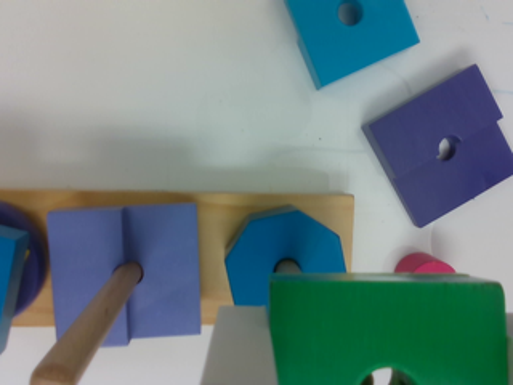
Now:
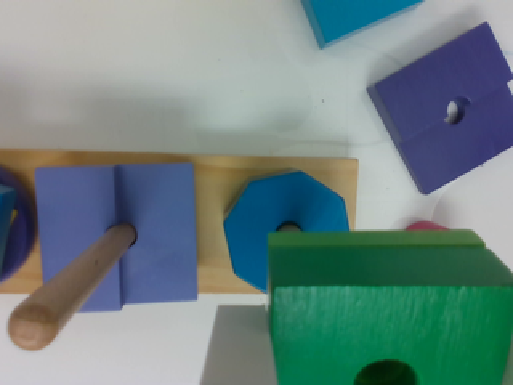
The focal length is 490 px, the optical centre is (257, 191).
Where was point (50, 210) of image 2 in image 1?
[61, 252]
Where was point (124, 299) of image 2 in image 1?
[131, 334]
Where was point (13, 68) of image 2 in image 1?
[25, 111]
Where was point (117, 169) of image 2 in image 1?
[125, 211]
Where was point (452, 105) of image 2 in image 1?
[444, 142]
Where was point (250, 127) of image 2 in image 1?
[251, 164]
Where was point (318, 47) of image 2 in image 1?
[314, 88]
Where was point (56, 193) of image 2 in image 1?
[67, 235]
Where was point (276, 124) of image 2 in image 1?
[275, 161]
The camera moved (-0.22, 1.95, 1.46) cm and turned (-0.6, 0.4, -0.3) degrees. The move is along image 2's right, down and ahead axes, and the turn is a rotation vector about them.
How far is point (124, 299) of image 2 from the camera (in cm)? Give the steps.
In image 1: (131, 334)
Lens distortion: small
Corrected for the turn = (131, 334) rotated by (0.6, -0.4, 0.3) degrees = (127, 328)
Parallax in y = 328 - 299 = 29 px
Pixels from centre = 328 - 191 = 137 px
Depth = (focal length * move down - pixels from centre * move ahead) / parallax = (490 * 1.95 - 137 * 1.46) / 29 = (955.5 - 200.02) / 29 = 755.48 / 29 = 26.1 cm
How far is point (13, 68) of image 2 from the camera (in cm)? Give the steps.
In image 1: (25, 111)
Lens distortion: small
Corrected for the turn = (25, 111) rotated by (0.6, -0.4, 0.3) degrees = (21, 104)
Parallax in y = 104 - 68 = 36 px
Pixels from centre = 104 - 191 = -87 px
Depth = (focal length * move down - pixels from centre * move ahead) / parallax = (490 * 1.95 - (-87) * 1.46) / 36 = (955.5 - (-127.02)) / 36 = 1082.52 / 36 = 30.1 cm
